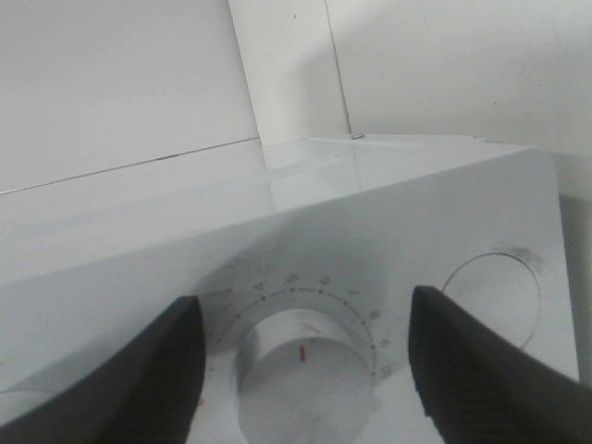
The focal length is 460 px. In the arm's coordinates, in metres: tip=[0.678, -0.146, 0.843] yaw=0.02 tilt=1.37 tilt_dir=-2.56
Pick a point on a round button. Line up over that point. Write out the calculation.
Round button: pixel (490, 297)
Where the gripper would land: (296, 324)
Gap right in the image ≈ 0.000 m
Gap up in the image ≈ -0.013 m (as if seen from straight overhead; perspective puts the point's pixel above the landing spot)
Image right, in the arm's axes = (cos(yaw), sin(yaw)) = (cos(0.02), sin(0.02)) = (1.000, 0.020)
Image up, in the arm's axes = (-sin(yaw), cos(yaw)) = (-0.020, 1.000)
Move = gap right · image right + gap up · image up = 0.000 · (1.000, 0.020) + (-0.013) · (-0.020, 1.000) = (0.000, -0.013) m
Target = tip + move = (0.678, -0.146) + (0.000, -0.013) = (0.678, -0.159) m
Length of the move = √(0.000² + (-0.013)²) = 0.013 m
Lined up before the move (within 0.02 m)? 0.013 < 0.02, so yes
